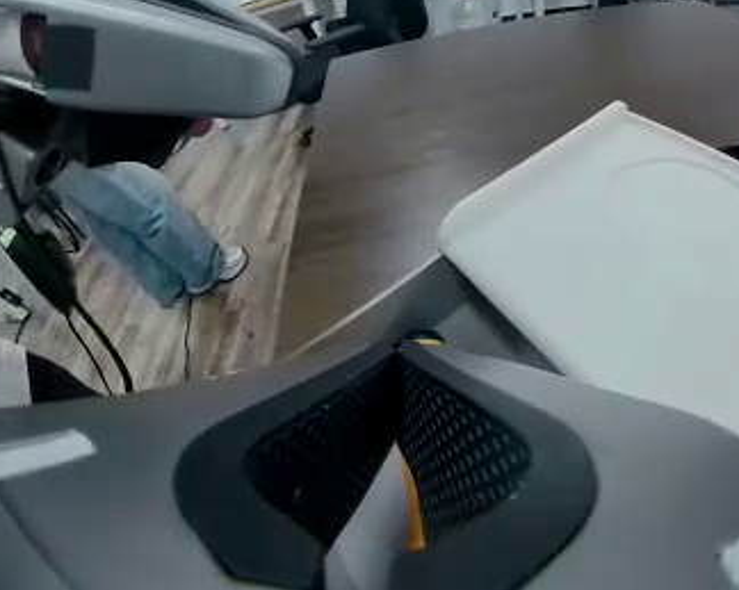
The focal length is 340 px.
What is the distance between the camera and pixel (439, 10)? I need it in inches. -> 66 inches
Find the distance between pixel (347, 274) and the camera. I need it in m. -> 0.24 metres
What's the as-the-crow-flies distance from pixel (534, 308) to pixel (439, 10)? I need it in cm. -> 241 centimetres
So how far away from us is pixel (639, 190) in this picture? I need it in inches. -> 5 inches
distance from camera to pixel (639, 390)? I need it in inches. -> 4 inches
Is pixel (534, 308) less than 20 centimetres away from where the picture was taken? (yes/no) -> Yes
